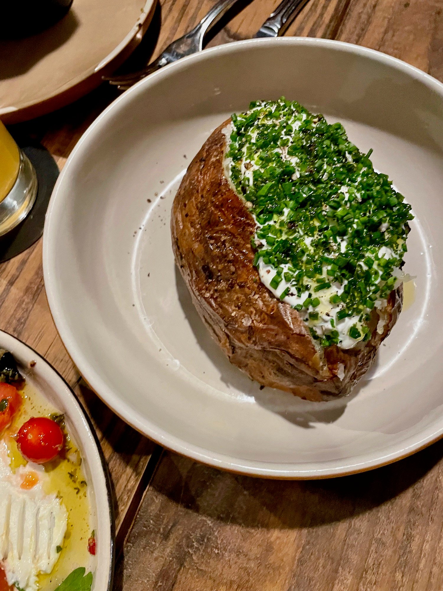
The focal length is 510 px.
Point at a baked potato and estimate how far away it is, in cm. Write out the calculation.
Pixel: (239, 261)
Edges: (218, 129), (343, 394)
Span in the image = √((343 - 218)² + (394 - 129)²) = 293 px
Actual span ≈ 14.7 cm
Depth = focal length × actual span / span in the image = 510 × 14.7 / 293 = 25.6 cm
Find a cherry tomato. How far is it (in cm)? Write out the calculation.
Pixel: (40, 439)
Edges: (26, 458), (54, 420)
Span in the image = √((54 - 26)² + (458 - 420)²) = 47 px
Actual span ≈ 2.5 cm
Depth = focal length × actual span / span in the image = 510 × 2.5 / 47 = 27.1 cm
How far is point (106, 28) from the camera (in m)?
0.342
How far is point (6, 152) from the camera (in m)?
0.301
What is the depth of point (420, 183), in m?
0.326
